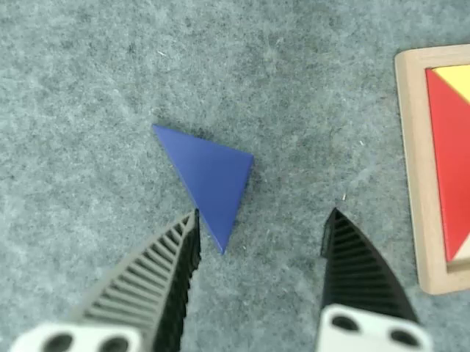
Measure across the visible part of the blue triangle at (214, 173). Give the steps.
Actual span ≈ 3.3 cm
Edge pixels: (187, 189), (251, 154)
Span in the image = sqrt((251 - 187)^2 + (189 - 154)^2) = 73 px
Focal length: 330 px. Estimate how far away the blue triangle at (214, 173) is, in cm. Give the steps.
Depth = focal length * actual span / span in the image = 330 * 3.3 / 73 = 14.9 cm
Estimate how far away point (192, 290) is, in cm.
15.8
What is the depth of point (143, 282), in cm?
8.9
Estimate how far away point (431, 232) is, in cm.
16.4
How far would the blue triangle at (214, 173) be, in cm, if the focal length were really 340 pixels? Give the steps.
Depth = focal length * actual span / span in the image = 340 * 3.3 / 73 = 15.4 cm
